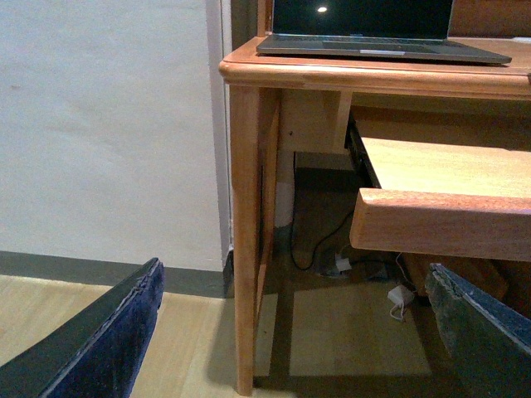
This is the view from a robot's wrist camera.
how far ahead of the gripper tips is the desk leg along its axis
Approx. 33.5 centimeters.
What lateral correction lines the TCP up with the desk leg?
From here, 2.3 centimeters left.
